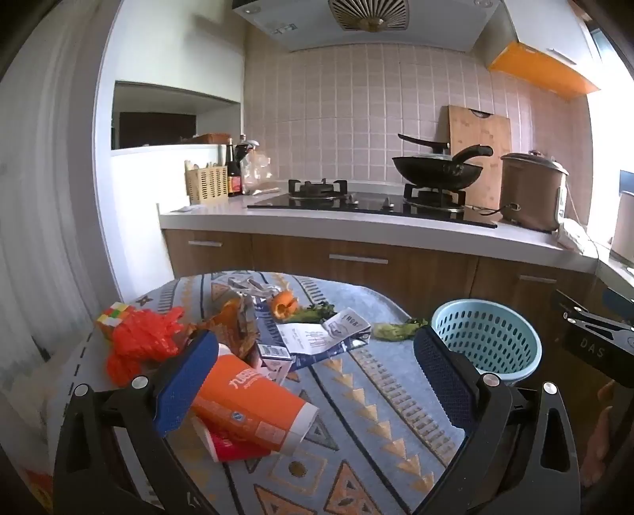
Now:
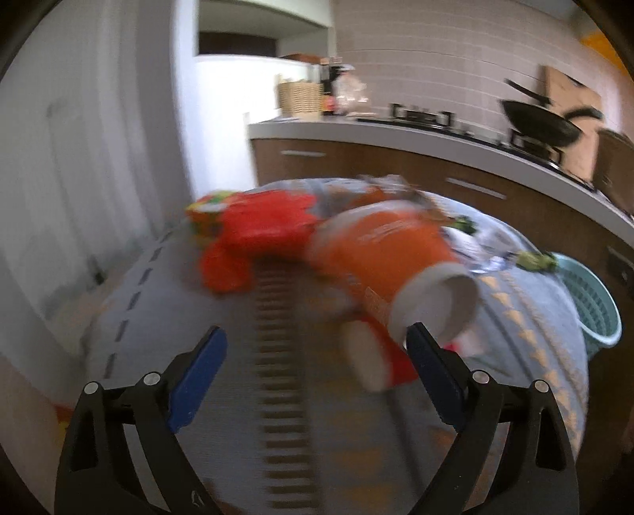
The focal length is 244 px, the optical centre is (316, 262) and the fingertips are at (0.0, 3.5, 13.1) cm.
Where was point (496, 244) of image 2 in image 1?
[345, 328]
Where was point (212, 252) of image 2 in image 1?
[111, 359]
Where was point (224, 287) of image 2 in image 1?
[123, 384]
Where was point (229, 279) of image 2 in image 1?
[125, 378]
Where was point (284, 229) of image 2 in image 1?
[153, 345]
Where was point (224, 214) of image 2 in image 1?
[116, 330]
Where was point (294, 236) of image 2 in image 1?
[159, 350]
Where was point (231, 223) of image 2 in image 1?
[119, 339]
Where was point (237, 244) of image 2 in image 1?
[124, 355]
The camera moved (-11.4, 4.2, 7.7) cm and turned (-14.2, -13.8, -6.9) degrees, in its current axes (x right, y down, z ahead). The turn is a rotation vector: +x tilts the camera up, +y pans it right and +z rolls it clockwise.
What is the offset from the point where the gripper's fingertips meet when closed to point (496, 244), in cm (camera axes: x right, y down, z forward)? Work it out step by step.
Same point in image 1: (345, 328)
Lens distortion: too large to triangulate
Estimated depth ~ 24.6 cm
Right of the camera ~ 22.6 cm
Down from the camera ~ -2.2 cm
From the fingertips = (right, down, depth) - fingertips = (22.6, -2.2, 24.6) - (0.0, 3.5, 13.1) = (22.6, -5.7, 11.5) cm
Would the fingertips close on that exact spot? no
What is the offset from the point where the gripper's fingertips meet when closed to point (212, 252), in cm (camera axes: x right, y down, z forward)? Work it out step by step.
Same point in image 1: (111, 359)
Lens distortion: too large to triangulate
Estimated depth ~ 20.6 cm
Right of the camera ~ -9.4 cm
Down from the camera ~ -0.8 cm
From the fingertips = (right, down, depth) - fingertips = (-9.4, -0.8, 20.6) - (0.0, 3.5, 13.1) = (-9.4, -4.3, 7.5) cm
Would the fingertips close on that exact spot? no
